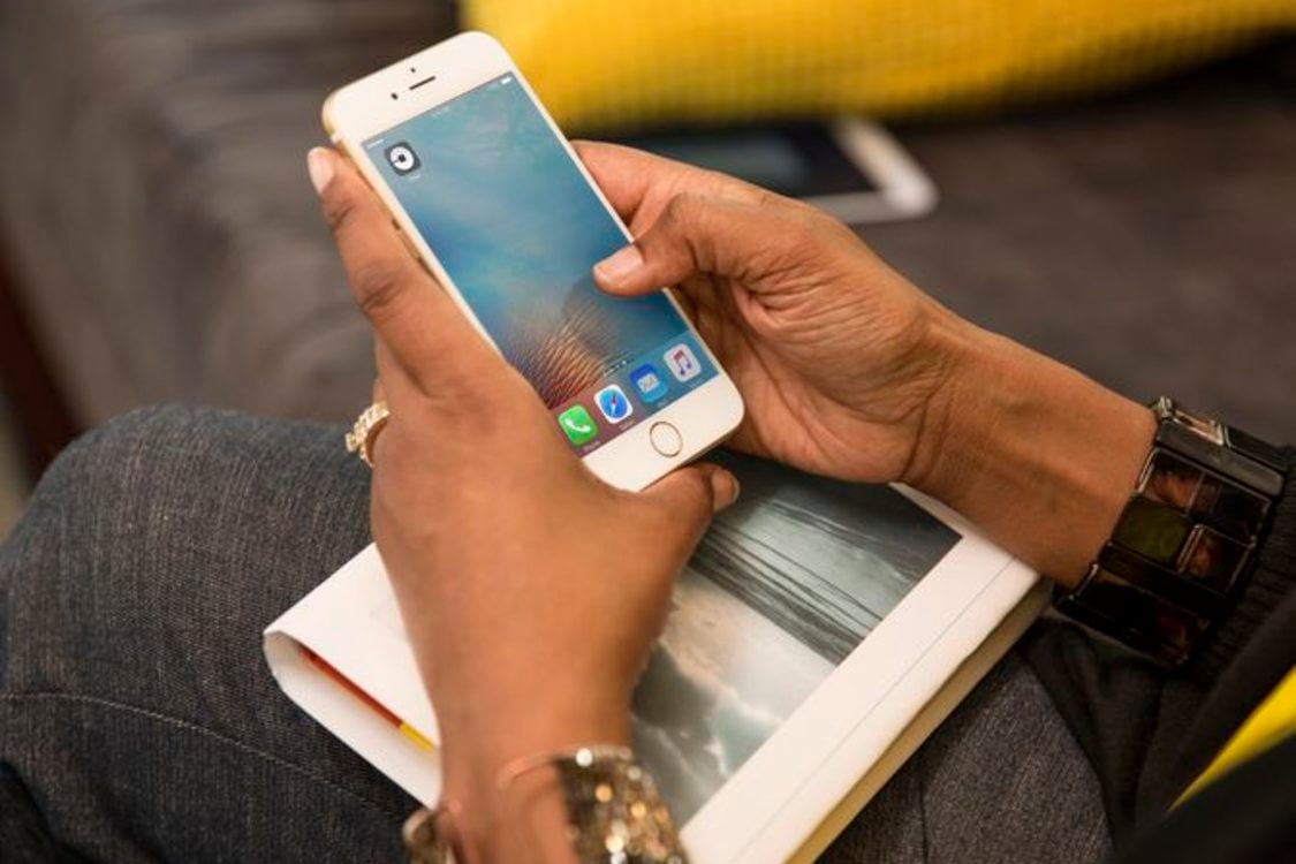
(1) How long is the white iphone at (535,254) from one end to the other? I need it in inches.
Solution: Estimated 5.0 in.
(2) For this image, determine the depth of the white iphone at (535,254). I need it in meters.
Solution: Roughly 0.565 m from the viewpoint.
